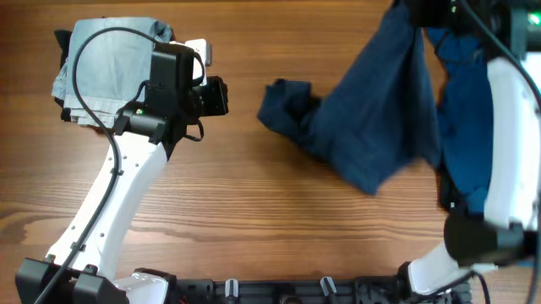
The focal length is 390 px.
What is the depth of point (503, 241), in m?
0.403
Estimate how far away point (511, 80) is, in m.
0.407
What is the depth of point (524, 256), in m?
0.459
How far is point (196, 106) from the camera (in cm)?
62.6
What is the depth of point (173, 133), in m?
0.519
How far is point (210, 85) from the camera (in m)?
0.660
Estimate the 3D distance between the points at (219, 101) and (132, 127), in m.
0.196
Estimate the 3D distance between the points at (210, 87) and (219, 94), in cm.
1.9
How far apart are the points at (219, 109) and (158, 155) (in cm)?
19.5
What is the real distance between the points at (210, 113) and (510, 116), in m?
0.451
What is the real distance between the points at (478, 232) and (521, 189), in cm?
6.6
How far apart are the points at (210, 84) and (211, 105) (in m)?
0.038
